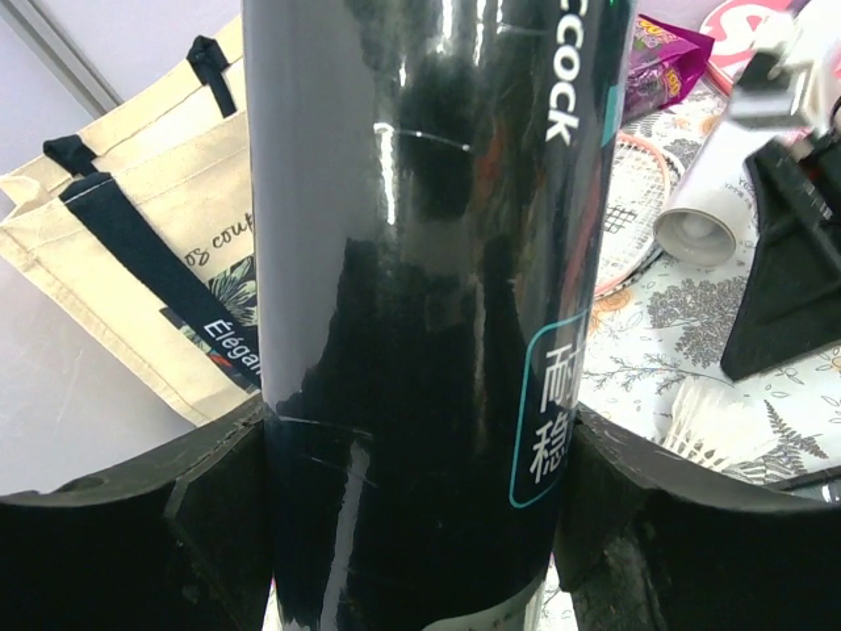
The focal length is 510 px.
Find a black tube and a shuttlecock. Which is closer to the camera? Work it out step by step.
Black tube: at (430, 200), depth ≈ 6.8 cm
Shuttlecock: at (719, 433), depth ≈ 30.9 cm
Comparison: 6.8 < 30.9
Closer: black tube
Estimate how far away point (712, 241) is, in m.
0.426
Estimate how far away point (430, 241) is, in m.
0.069
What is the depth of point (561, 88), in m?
0.067
